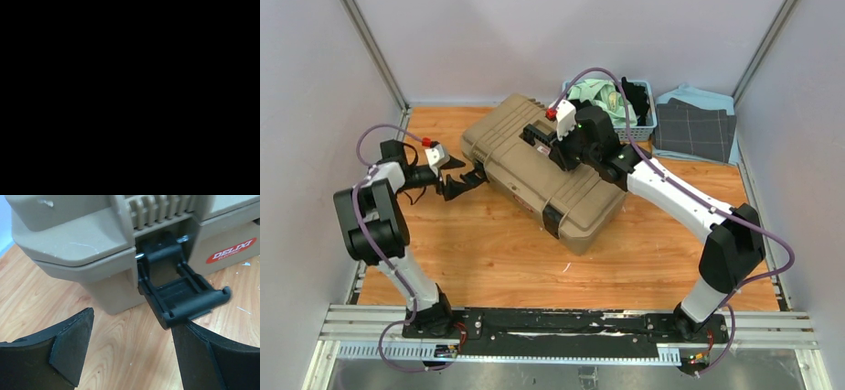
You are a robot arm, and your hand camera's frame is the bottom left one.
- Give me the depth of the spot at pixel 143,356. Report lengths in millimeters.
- approximately 235 mm
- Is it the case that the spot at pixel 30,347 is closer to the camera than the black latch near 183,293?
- yes
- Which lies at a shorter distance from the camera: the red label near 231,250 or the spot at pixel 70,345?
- the spot at pixel 70,345
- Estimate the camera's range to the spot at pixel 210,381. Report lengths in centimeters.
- approximately 7.3 cm
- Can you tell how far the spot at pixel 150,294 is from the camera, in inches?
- approximately 5.0 in
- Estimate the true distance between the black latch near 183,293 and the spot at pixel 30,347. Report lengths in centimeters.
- approximately 10.5 cm
